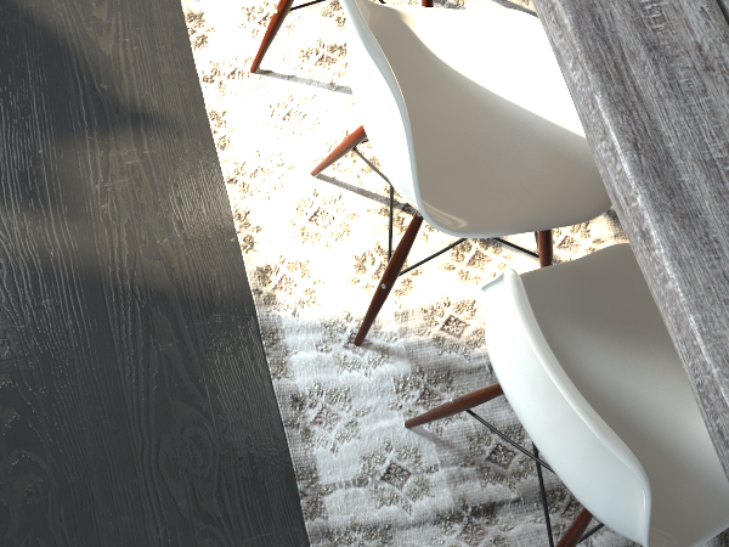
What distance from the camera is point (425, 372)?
80.7 inches

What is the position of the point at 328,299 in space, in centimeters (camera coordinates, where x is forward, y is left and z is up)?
(209, 7, -5)

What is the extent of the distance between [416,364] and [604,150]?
2.47 feet

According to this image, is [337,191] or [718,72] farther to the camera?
[337,191]

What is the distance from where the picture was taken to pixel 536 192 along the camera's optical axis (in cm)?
177

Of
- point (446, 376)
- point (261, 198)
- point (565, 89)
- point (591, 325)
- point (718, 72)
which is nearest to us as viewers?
point (718, 72)

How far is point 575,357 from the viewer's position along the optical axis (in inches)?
65.4

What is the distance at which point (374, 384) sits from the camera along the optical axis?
2024mm

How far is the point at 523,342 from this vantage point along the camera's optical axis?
1.37m

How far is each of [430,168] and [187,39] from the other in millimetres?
830

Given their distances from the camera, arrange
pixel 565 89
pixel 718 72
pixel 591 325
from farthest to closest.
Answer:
pixel 565 89 > pixel 591 325 > pixel 718 72

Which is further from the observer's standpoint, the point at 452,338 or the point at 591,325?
the point at 452,338

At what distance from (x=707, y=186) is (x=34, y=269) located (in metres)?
1.25

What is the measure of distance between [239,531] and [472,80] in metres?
0.88

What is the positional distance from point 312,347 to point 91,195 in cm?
55

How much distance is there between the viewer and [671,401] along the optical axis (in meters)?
1.65

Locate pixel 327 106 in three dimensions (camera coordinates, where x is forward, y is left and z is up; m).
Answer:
(2.31, 0.08, 0.35)

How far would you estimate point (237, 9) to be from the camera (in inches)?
94.3

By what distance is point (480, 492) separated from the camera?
1.96 m

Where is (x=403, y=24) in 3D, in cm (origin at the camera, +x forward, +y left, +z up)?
(188, -7, 42)

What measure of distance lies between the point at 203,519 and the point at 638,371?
0.77 m

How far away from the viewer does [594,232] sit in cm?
226

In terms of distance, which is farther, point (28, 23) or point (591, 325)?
point (28, 23)
